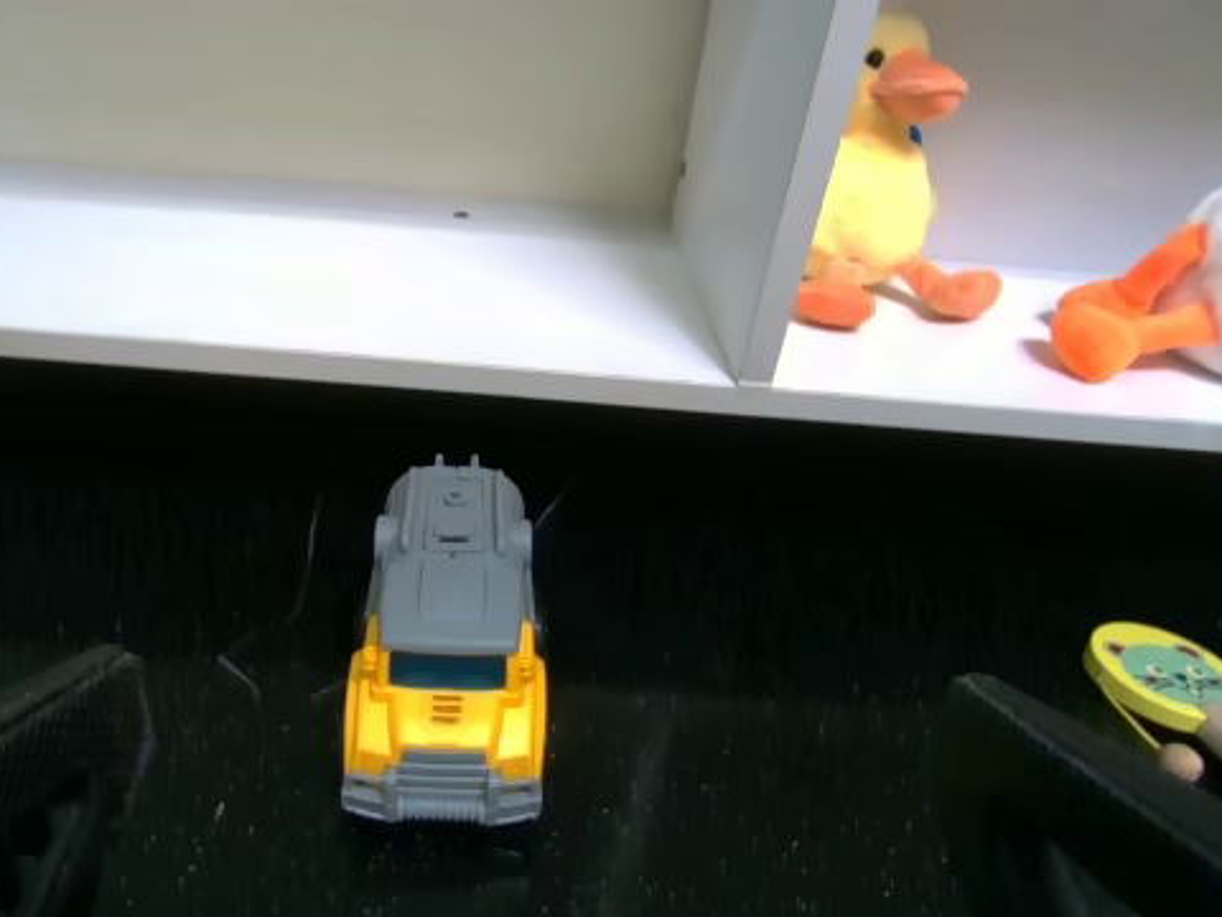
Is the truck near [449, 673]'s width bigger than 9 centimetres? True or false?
False
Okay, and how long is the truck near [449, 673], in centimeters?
10.6
